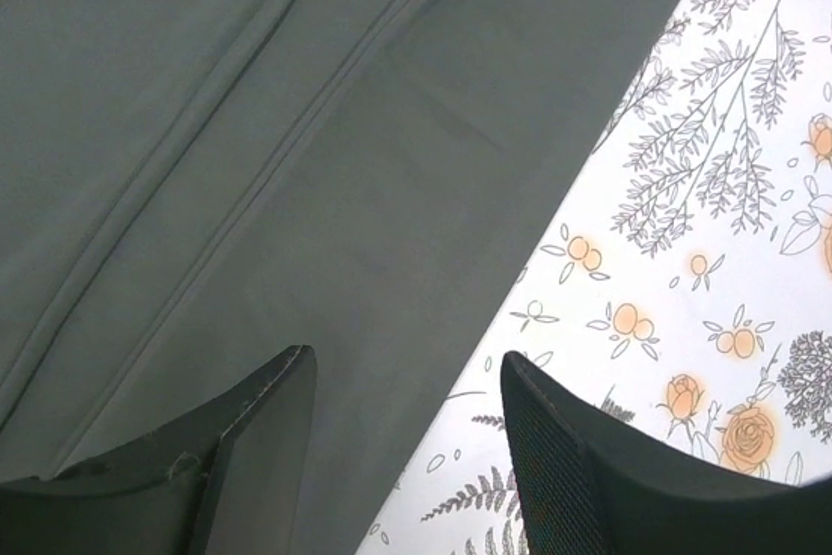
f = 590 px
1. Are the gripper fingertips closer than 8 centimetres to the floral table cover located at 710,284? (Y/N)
N.
